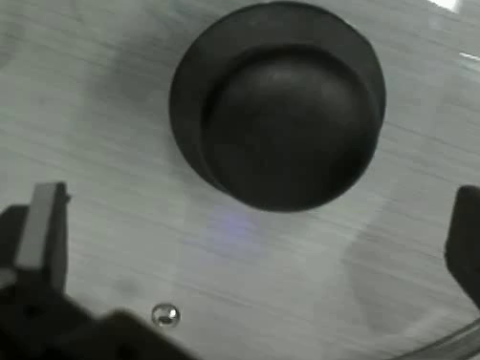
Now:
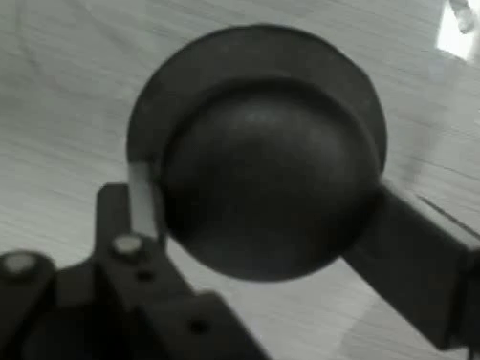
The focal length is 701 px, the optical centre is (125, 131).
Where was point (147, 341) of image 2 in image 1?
on the gripper
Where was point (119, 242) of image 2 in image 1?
on the gripper
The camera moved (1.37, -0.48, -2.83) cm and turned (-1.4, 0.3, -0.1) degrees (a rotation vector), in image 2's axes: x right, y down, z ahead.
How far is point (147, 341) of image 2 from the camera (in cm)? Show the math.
Same point in image 1: it moves with the camera, so can't triangulate
Depth by eye: about 10.1 cm
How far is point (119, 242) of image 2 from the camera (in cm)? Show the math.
Same point in image 1: it moves with the camera, so can't triangulate
Depth by eye: about 12.6 cm
